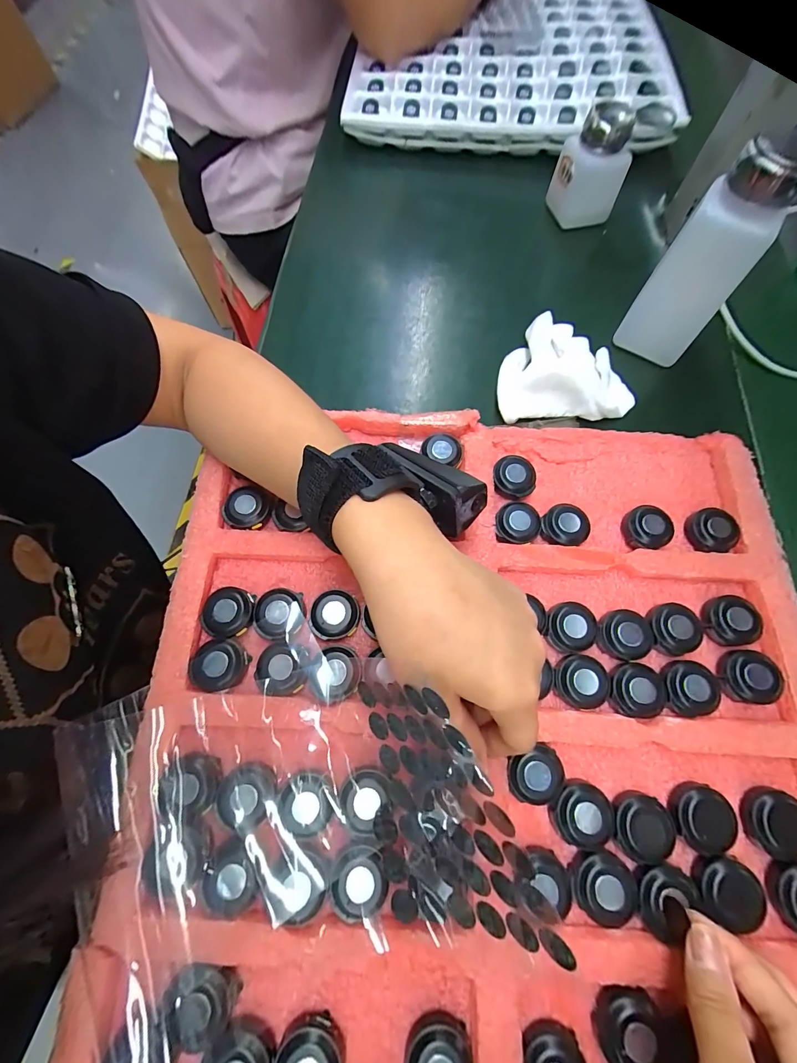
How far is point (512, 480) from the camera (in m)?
0.266
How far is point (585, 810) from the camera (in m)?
0.198
